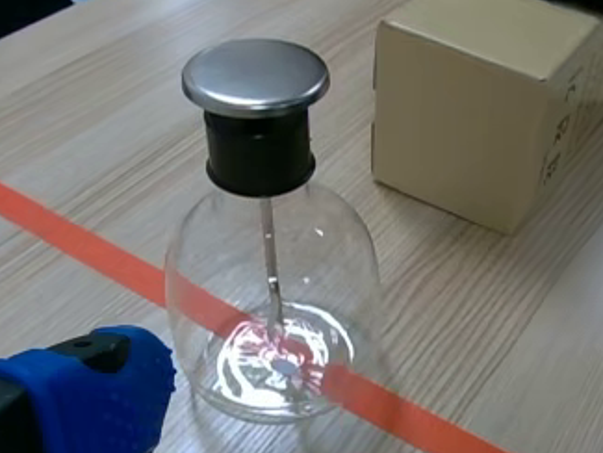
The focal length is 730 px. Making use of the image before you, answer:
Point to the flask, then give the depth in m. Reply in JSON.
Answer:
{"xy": [271, 286], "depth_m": 0.291}

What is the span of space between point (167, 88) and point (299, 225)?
295mm

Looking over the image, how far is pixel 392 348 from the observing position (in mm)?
360

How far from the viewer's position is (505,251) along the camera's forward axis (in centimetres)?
40.9

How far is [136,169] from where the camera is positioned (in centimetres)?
47.8

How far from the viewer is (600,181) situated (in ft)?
1.480

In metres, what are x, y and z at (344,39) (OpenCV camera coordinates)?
(0.035, -0.144, 0.595)

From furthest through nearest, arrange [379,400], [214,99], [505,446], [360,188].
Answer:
[360,188] > [379,400] > [505,446] > [214,99]

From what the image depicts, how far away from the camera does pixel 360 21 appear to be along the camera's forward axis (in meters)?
0.618

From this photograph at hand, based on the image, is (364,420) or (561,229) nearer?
(364,420)

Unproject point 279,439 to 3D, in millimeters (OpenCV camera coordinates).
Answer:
(-10, 95, 323)

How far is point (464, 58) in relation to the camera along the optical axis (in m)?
0.371

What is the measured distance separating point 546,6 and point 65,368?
0.374 metres

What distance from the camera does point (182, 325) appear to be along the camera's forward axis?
0.314 metres

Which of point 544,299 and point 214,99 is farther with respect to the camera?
point 544,299

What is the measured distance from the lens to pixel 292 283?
29.2 centimetres

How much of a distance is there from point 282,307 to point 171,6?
418 millimetres

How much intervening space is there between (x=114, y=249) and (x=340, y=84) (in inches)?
8.42
